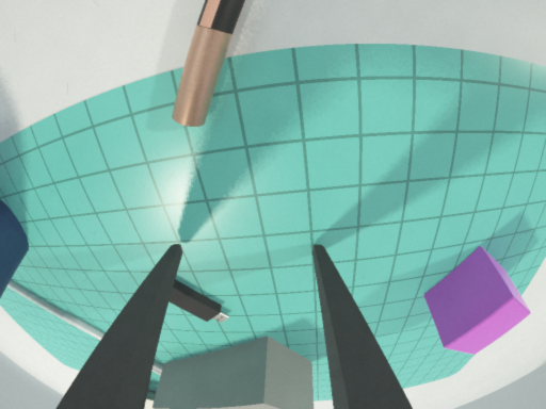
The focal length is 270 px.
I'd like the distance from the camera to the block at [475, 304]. 9.5 centimetres.
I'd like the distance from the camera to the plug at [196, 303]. 12.6 centimetres.
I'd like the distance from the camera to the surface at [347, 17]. 6.3 centimetres.
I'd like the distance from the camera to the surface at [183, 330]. 15.4 centimetres.
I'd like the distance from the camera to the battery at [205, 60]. 6.2 centimetres.
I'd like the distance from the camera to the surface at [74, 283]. 13.8 centimetres.
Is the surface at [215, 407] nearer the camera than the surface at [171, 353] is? Yes.
